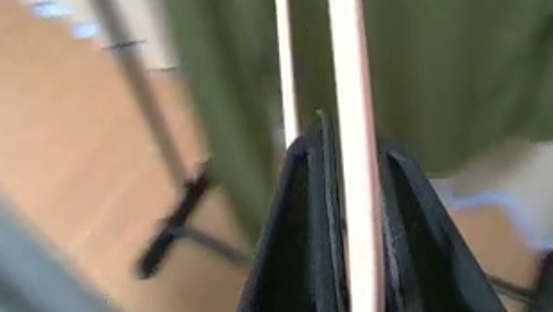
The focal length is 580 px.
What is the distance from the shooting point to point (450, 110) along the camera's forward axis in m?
0.69

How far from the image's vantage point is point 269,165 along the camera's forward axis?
604mm

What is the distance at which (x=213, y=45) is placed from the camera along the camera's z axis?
50.4cm

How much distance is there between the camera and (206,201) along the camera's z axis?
50.39 inches

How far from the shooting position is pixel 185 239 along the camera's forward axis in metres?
1.24

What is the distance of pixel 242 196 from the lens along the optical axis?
634mm

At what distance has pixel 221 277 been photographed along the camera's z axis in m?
1.19

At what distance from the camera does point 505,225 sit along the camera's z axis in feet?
3.70

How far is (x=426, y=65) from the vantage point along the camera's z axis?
623 mm
